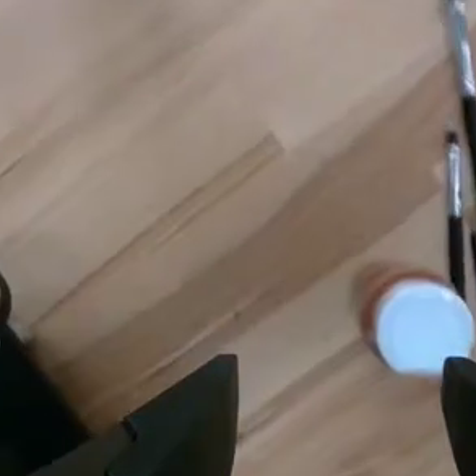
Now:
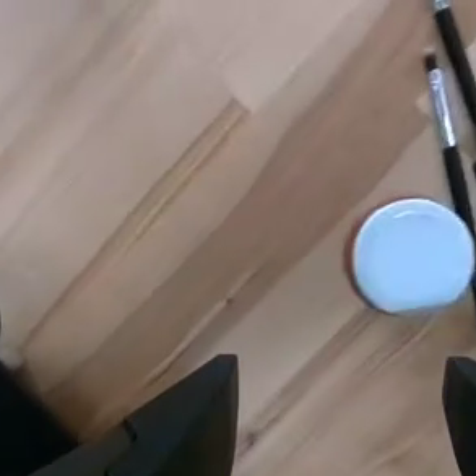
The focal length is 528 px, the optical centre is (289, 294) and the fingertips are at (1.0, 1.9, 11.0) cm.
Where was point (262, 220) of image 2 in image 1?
[279, 247]
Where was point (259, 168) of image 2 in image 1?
[284, 200]
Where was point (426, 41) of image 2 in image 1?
[450, 118]
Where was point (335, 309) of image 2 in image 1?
[331, 336]
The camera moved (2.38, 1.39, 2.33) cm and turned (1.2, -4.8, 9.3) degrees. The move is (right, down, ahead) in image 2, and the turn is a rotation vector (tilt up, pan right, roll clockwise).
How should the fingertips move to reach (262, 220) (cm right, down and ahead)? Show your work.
In image 1: (279, 247)
Lens distortion: small
With the camera's turn undone = (279, 247) rotated by (-1.2, 4.8, -9.3) degrees = (316, 257)
Shift in x = 316 − 262 = 54 px
Pixels from centre = 316 − 289 = 27 px
Depth = (focal length × move right − pixels from centre × move ahead) / shift = (528 × 2.38 − 27 × 2.33) / 54 = (1256.64 − 62.91) / 54 = 1193.73 / 54 = 22.1 cm
Right of the camera = (x − centre x) × depth / focal length = (262 − 289) × 22.1 / 528 = -1.1 cm
Down from the camera = (y − centre y) × depth / focal length = (220 − 294) × 22.1 / 528 = -3.1 cm
Offset = (right, down, depth) − fingertips = (-1.1, -3.1, 22.1) − (1.0, 1.9, 11.0) = (-2.1, -5.0, 11.1) cm
Between the fingers? no
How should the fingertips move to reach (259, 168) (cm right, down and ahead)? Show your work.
In image 1: (284, 200)
Lens distortion: small
With the camera's turn undone = (284, 200) rotated by (-1.2, 4.8, -9.3) degrees = (314, 210)
Shift in x = 314 − 259 = 55 px
Pixels from centre = 314 − 289 = 25 px
Depth = (focal length × move right − pixels from centre × move ahead) / shift = (528 × 2.38 − 25 × 2.33) / 55 = (1256.64 − 58.25) / 55 = 1198.39 / 55 = 21.8 cm
Right of the camera = (x − centre x) × depth / focal length = (259 − 289) × 21.8 / 528 = -1.2 cm
Down from the camera = (y − centre y) × depth / focal length = (168 − 294) × 21.8 / 528 = -5.2 cm
Offset = (right, down, depth) − fingertips = (-1.2, -5.2, 21.8) − (1.0, 1.9, 11.0) = (-2.2, -7.1, 10.8) cm
Between the fingers? no
